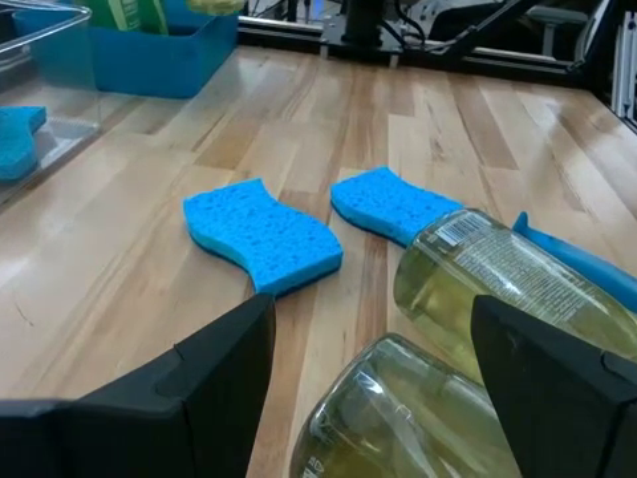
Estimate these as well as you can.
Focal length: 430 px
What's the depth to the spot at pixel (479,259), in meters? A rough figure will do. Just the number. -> 0.21
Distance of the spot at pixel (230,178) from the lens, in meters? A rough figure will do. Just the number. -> 0.37
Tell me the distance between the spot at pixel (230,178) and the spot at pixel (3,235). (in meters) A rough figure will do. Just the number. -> 0.16
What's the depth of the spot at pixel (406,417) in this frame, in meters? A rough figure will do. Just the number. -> 0.14
